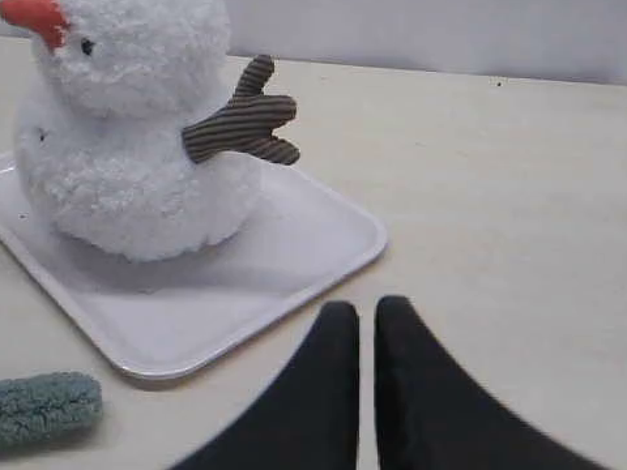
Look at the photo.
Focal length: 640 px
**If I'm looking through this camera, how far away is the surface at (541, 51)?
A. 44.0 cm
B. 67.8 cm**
B

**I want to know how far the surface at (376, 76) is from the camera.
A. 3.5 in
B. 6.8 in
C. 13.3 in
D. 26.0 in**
D

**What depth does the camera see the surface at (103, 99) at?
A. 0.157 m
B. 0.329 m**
B

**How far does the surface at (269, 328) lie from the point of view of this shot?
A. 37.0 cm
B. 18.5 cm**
A

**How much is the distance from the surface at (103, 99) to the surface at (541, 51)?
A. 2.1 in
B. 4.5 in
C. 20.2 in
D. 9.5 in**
C

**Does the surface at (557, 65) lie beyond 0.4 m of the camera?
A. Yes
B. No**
A

